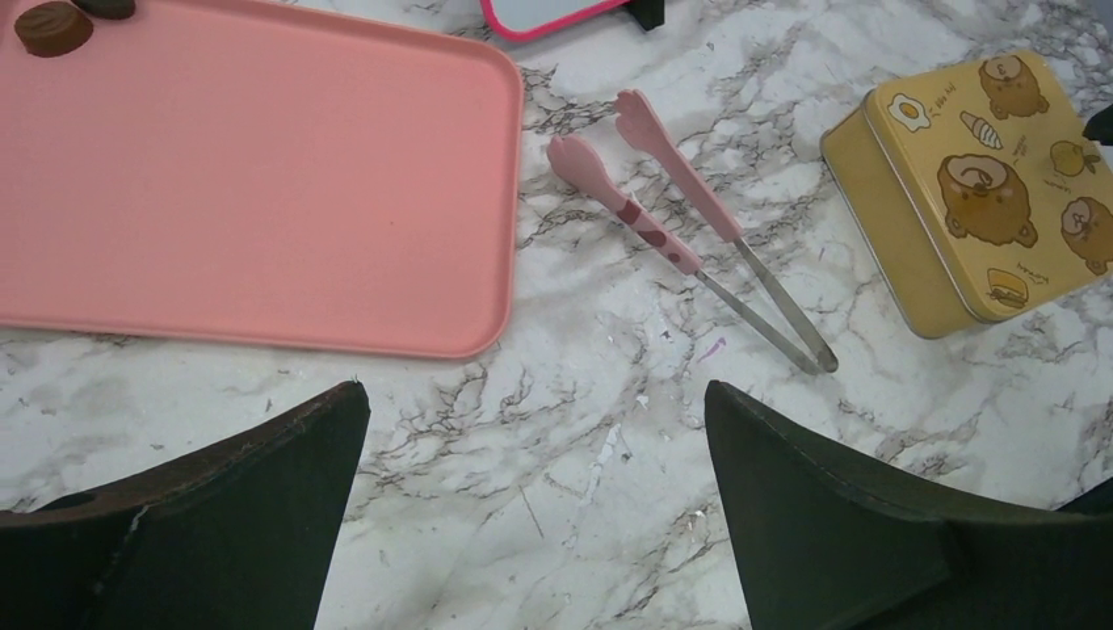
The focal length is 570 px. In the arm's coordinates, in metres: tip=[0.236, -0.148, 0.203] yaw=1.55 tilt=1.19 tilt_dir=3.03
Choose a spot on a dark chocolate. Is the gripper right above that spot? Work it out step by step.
Dark chocolate: at (51, 25)
Where the gripper would land: (473, 454)
Offset right in the picture ≈ -0.250 m
Offset up in the picture ≈ 0.233 m
Picture right, in the arm's axes = (cos(yaw), sin(yaw)) = (cos(1.55), sin(1.55)) = (0.021, 1.000)
Picture up, in the arm's axes = (-sin(yaw), cos(yaw)) = (-1.000, 0.021)
Move = offset right · picture right + offset up · picture up = -0.250 · (0.021, 1.000) + 0.233 · (-1.000, 0.021) = (-0.238, -0.245) m
Goal = tip + move = (0.236, -0.148) + (-0.238, -0.245) = (-0.002, -0.393) m
Length of the move = √((-0.238)² + (-0.245)²) = 0.342 m
Lined up (within 0.02 m)? 0.342 ≥ 0.02, so no
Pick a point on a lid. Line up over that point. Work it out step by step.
Lid: at (1007, 177)
Where the gripper would land: (473, 454)
Offset right in the picture ≈ 0.362 m
Offset up in the picture ≈ 0.191 m
Picture right, in the arm's axes = (cos(yaw), sin(yaw)) = (cos(1.55), sin(1.55)) = (0.021, 1.000)
Picture up, in the arm's axes = (-sin(yaw), cos(yaw)) = (-1.000, 0.021)
Move = offset right · picture right + offset up · picture up = 0.362 · (0.021, 1.000) + 0.191 · (-1.000, 0.021) = (-0.183, 0.366) m
Goal = tip + move = (0.236, -0.148) + (-0.183, 0.366) = (0.053, 0.218) m
Length of the move = √((-0.183)² + 0.366²) = 0.409 m
Lined up before moving (within 0.02 m)? 0.409 ≥ 0.02, so no
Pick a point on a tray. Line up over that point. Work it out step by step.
Tray: at (260, 150)
Where the gripper would land: (473, 454)
Offset right in the picture ≈ -0.137 m
Offset up in the picture ≈ 0.176 m
Picture right, in the arm's axes = (cos(yaw), sin(yaw)) = (cos(1.55), sin(1.55)) = (0.021, 1.000)
Picture up, in the arm's axes = (-sin(yaw), cos(yaw)) = (-1.000, 0.021)
Move = offset right · picture right + offset up · picture up = -0.137 · (0.021, 1.000) + 0.176 · (-1.000, 0.021) = (-0.179, -0.133) m
Goal = tip + move = (0.236, -0.148) + (-0.179, -0.133) = (0.057, -0.281) m
Length of the move = √((-0.179)² + (-0.133)²) = 0.223 m
Lined up before moving (within 0.02 m)? 0.223 ≥ 0.02, so no
